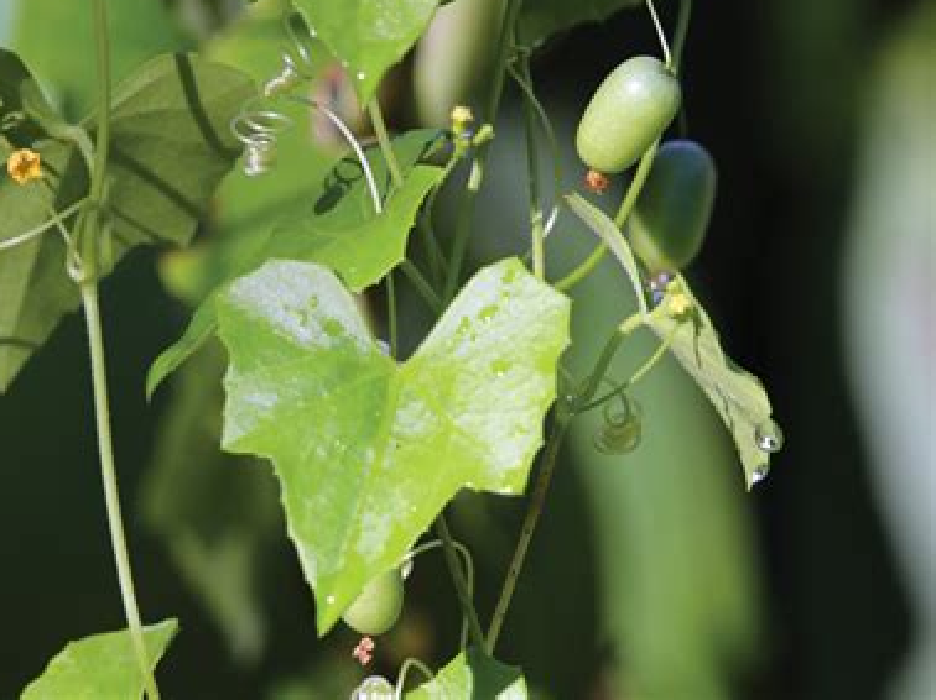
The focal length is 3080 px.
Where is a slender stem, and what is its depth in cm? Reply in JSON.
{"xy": [550, 468], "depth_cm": 45.6}
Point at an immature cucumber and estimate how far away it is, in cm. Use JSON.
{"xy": [674, 206], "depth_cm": 48.7}
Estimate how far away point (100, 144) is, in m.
0.475
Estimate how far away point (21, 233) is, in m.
0.499
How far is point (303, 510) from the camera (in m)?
0.404
